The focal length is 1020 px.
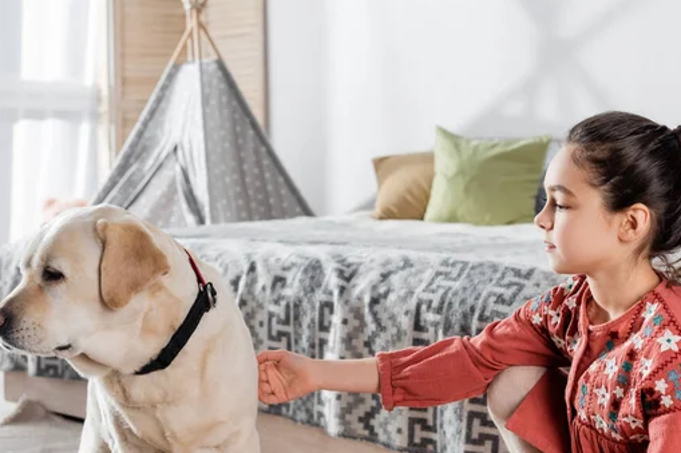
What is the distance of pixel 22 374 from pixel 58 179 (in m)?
2.27

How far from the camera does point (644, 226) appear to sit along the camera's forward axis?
4.24ft

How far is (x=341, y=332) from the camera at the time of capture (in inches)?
88.5

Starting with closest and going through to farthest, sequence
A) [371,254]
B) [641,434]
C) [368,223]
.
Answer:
[641,434], [371,254], [368,223]

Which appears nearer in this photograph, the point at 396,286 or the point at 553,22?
the point at 396,286

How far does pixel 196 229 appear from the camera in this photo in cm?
312

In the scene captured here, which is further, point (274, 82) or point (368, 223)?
point (274, 82)

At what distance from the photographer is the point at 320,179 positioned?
4917mm

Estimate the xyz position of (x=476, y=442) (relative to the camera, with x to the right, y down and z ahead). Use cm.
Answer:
(27, 43, 201)

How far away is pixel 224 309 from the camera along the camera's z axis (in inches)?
57.1

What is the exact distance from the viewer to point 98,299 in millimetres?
1347

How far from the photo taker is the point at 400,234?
3.08 metres

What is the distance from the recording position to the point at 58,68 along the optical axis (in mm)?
5138

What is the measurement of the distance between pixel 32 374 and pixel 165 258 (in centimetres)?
174

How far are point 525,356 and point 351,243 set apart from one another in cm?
121

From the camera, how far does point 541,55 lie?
402cm

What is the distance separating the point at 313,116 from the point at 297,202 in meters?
0.82

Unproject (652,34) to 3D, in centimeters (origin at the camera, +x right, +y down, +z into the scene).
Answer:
(113, -70, 369)

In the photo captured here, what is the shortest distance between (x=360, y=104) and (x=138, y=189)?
1185mm

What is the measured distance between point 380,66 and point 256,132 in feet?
2.39

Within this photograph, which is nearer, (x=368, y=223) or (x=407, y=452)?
(x=407, y=452)

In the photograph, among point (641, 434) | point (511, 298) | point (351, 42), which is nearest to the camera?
point (641, 434)

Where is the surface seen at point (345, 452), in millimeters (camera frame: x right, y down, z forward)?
(12, 509, 2296)
